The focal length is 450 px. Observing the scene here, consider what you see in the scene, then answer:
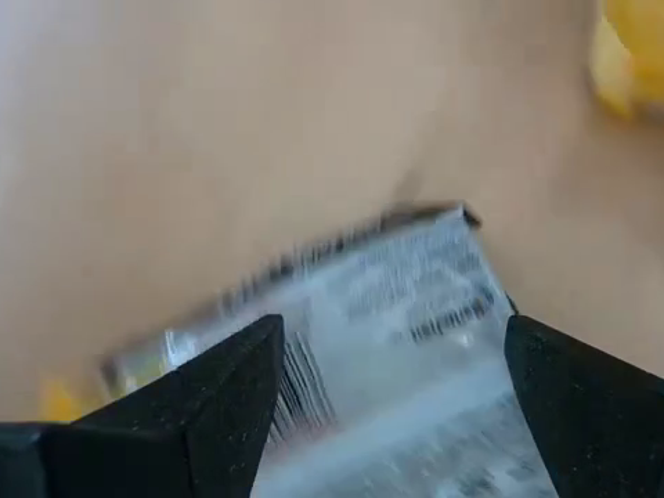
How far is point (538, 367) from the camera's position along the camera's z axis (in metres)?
0.087

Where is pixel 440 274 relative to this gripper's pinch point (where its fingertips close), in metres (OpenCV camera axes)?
(0.016, -0.013, 0.017)

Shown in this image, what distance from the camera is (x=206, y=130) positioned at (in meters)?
0.171

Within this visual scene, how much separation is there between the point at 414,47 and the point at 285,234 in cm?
8.1

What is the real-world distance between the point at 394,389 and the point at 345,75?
11.0cm

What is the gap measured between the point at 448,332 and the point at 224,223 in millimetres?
90

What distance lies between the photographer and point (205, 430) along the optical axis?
0.065 metres

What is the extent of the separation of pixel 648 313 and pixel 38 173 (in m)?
0.228

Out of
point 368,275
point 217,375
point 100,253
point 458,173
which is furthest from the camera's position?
point 100,253

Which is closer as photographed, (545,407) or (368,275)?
(545,407)

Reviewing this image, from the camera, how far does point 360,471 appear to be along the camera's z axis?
0.124 meters

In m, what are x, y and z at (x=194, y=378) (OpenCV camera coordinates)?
(-0.022, 0.021, 0.072)

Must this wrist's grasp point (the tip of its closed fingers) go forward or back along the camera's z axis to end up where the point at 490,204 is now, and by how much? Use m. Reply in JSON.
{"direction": "forward", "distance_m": 0.040}

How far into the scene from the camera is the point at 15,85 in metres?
0.188

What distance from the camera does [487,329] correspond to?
121 millimetres

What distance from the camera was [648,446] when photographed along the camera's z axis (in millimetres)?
59

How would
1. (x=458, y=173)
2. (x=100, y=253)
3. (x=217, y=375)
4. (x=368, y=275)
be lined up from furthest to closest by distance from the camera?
1. (x=100, y=253)
2. (x=458, y=173)
3. (x=368, y=275)
4. (x=217, y=375)

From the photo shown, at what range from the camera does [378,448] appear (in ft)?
0.402

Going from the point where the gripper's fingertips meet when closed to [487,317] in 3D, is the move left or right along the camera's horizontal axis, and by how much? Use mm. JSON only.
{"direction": "right", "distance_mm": 28}

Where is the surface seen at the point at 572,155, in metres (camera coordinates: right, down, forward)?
(0.080, -0.031, 0.146)

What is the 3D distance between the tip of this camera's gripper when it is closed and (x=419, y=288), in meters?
0.021

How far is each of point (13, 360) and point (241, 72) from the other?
0.462ft

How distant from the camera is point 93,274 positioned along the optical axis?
0.173 meters

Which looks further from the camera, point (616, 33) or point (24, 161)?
point (24, 161)

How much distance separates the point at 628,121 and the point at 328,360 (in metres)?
0.125

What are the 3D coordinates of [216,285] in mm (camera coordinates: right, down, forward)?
(-42, 13, 164)
